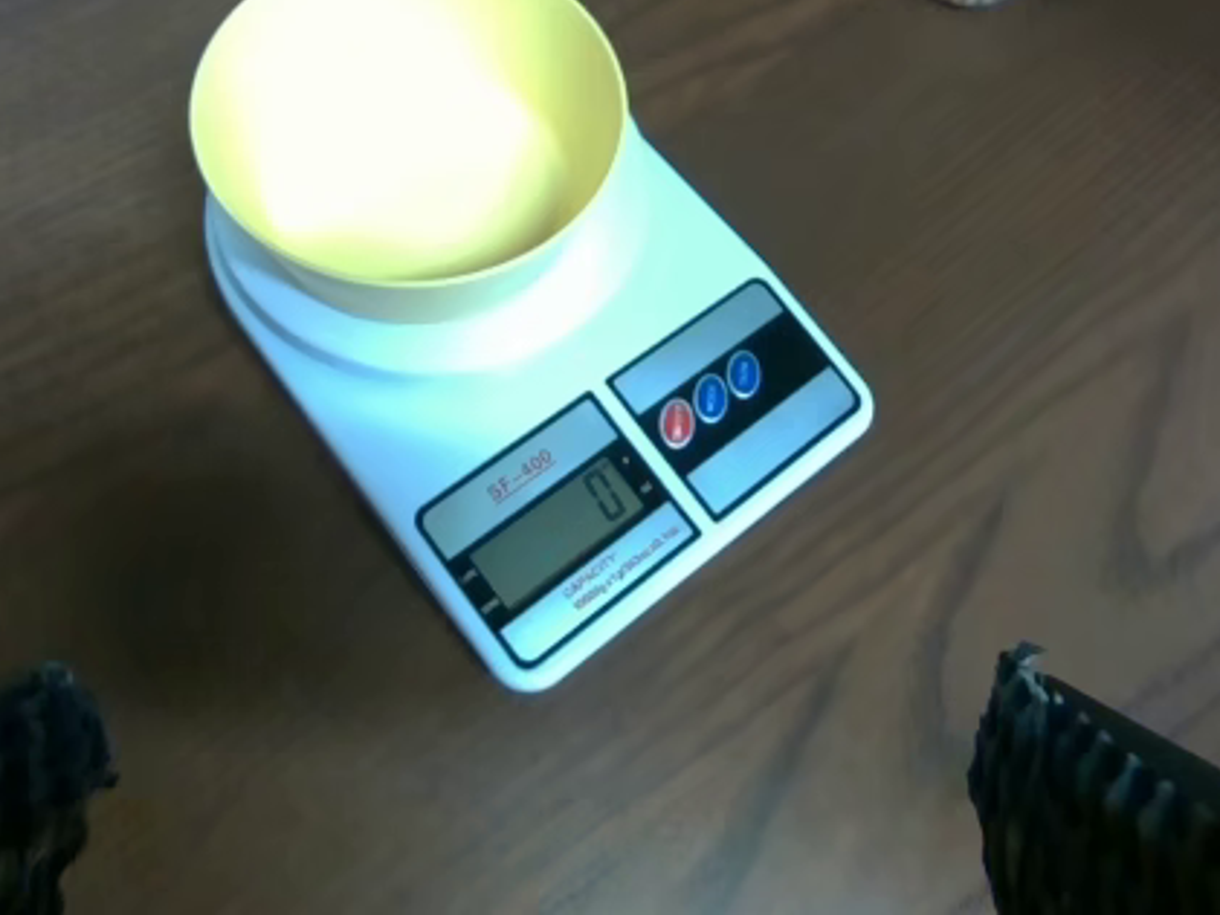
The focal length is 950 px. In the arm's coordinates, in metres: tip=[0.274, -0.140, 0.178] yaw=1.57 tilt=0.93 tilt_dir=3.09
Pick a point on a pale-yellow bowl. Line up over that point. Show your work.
Pale-yellow bowl: pixel (407, 91)
Spot straight below the gripper: (493, 818)
Offset right in the picture ≈ -0.037 m
Offset up in the picture ≈ 0.213 m
Picture right, in the arm's axes = (cos(yaw), sin(yaw)) = (cos(1.57), sin(1.57)) = (0.001, 1.000)
Picture up, in the arm's axes = (-sin(yaw), cos(yaw)) = (-1.000, 0.001)
Move = offset right × picture right + offset up × picture up = -0.037 × (0.001, 1.000) + 0.213 × (-1.000, 0.001) = (-0.213, -0.037) m
Goal = tip + move = (0.274, -0.140) + (-0.213, -0.037) = (0.061, -0.177) m
Length of the move = √((-0.213)² + (-0.037)²) = 0.216 m
Lined up before the move (within 0.02 m)? 0.216 ≥ 0.02, so no
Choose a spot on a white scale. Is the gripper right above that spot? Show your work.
White scale: pixel (575, 432)
Spot straight below the gripper: (493, 818)
Offset right in the picture ≈ 0.021 m
Offset up in the picture ≈ 0.107 m
Picture right, in the arm's axes = (cos(yaw), sin(yaw)) = (cos(1.57), sin(1.57)) = (0.001, 1.000)
Picture up, in the arm's axes = (-sin(yaw), cos(yaw)) = (-1.000, 0.001)
Move = offset right × picture right + offset up × picture up = 0.021 × (0.001, 1.000) + 0.107 × (-1.000, 0.001) = (-0.107, 0.021) m
Goal = tip + move = (0.274, -0.140) + (-0.107, 0.021) = (0.167, -0.119) m
Length of the move = √((-0.107)² + 0.021²) = 0.109 m
Lined up (within 0.02 m)? 0.109 ≥ 0.02, so no
